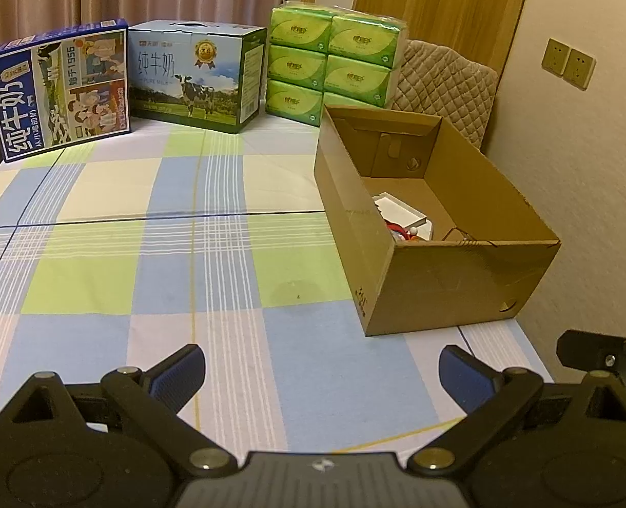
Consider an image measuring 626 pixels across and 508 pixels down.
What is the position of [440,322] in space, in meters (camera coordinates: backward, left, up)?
(-0.411, -0.143, -0.077)

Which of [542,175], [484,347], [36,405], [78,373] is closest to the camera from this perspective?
[36,405]

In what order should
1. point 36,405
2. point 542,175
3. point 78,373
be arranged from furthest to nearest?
point 542,175 > point 78,373 > point 36,405

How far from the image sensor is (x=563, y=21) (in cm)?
69.4

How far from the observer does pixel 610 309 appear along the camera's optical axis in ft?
2.276

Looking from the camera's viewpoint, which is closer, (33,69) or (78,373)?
(78,373)

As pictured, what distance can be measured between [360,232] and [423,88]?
2.195 feet

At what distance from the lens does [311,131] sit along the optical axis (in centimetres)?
76.7

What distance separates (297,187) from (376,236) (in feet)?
0.920

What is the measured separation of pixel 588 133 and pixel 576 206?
18.7 cm

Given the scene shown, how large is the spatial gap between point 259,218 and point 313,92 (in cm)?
35.6

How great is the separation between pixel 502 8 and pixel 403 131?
64.1 centimetres

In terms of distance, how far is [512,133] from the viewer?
97.1 cm

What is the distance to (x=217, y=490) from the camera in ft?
0.168

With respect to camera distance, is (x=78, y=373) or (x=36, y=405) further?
(x=78, y=373)

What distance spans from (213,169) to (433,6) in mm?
691

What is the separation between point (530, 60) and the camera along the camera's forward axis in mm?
845

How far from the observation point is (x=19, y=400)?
0.067 metres

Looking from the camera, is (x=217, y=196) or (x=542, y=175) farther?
(x=542, y=175)

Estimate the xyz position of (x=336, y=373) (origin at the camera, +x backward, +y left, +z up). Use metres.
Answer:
(-0.366, -0.023, -0.118)

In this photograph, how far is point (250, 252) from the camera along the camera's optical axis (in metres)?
0.482

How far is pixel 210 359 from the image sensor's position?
35.9 centimetres

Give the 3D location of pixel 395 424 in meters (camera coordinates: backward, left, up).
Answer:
(-0.328, -0.077, -0.160)
